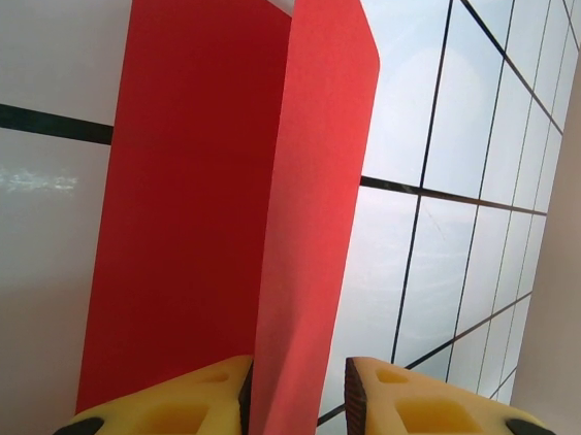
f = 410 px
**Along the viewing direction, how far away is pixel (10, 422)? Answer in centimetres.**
7.9 centimetres

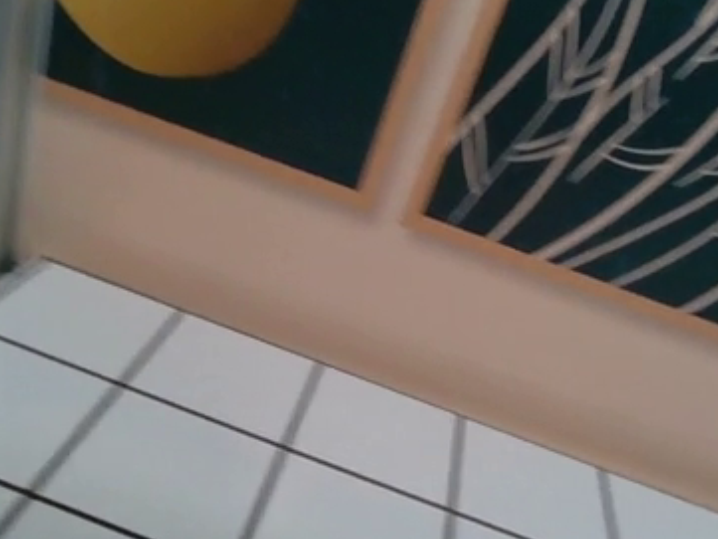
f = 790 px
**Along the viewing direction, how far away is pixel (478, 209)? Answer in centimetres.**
49.2 centimetres

